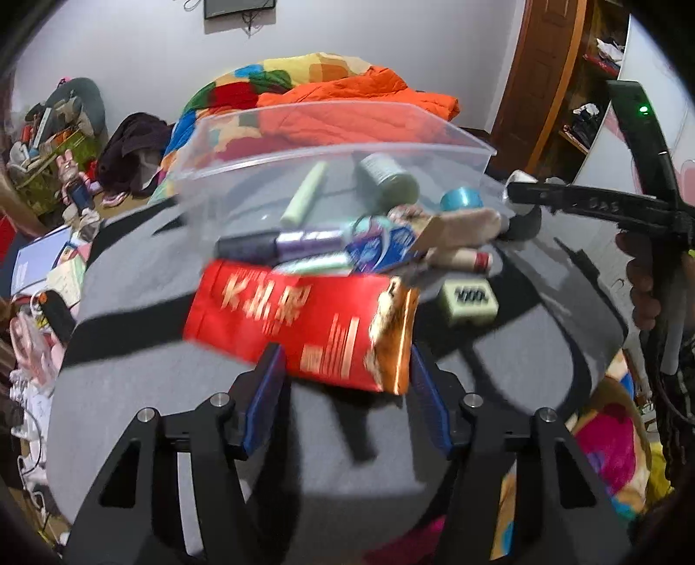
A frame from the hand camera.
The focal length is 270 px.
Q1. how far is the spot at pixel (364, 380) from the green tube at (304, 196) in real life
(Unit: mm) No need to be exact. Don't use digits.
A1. one hundred twenty-seven millimetres

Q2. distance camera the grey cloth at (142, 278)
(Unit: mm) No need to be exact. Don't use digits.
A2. one hundred sixty-five millimetres

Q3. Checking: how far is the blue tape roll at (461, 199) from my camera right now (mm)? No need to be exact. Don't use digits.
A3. two hundred four millimetres

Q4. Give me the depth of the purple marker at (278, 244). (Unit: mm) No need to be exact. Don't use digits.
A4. one hundred sixty-five millimetres

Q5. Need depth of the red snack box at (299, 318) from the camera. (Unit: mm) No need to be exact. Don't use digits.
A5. one hundred thirty millimetres

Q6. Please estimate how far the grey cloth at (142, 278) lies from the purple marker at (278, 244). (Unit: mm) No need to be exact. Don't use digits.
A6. one hundred nineteen millimetres

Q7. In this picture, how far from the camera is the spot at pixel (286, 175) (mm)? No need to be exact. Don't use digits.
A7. one hundred fifty-eight millimetres

